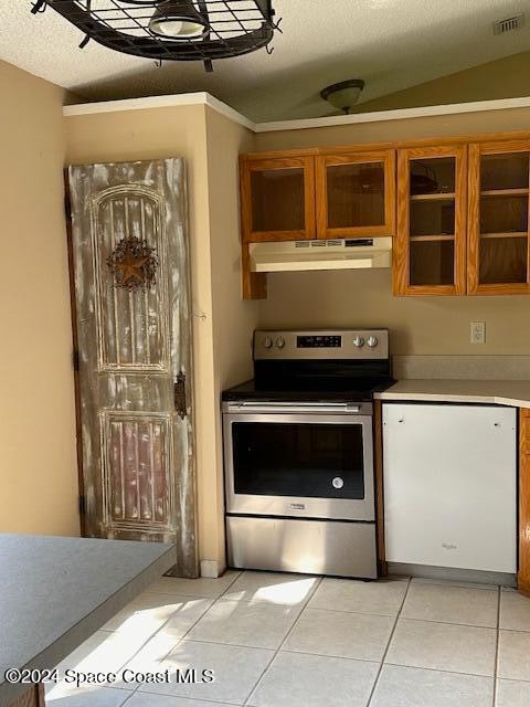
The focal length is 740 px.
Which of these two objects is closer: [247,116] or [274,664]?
[274,664]

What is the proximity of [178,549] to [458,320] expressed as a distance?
1.84m

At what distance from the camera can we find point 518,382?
370cm

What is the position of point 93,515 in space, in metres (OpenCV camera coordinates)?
(-0.85, 0.80, 3.67)

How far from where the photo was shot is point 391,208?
3.63 metres

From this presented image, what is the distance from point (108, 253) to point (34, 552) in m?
2.23

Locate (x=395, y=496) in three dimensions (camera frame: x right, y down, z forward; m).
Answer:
(0.61, 0.66, 3.44)

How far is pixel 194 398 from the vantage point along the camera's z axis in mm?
3508

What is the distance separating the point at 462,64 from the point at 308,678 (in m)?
3.23

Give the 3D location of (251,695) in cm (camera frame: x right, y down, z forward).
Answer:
(-5, 115, 250)

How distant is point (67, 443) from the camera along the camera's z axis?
3.60 meters

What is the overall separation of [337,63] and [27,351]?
209cm

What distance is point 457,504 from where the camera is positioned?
3359mm

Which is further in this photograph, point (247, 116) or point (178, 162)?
point (247, 116)

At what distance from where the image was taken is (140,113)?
11.5 ft

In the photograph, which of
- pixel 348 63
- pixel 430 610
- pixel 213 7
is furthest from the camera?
pixel 348 63

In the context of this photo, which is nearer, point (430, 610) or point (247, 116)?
point (430, 610)

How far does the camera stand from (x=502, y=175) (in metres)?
3.54

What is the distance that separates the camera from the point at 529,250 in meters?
3.51

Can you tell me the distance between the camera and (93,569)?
1384mm

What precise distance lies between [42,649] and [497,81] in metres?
3.98

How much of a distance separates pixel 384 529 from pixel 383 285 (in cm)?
130

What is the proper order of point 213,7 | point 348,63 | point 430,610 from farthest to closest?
point 348,63, point 430,610, point 213,7
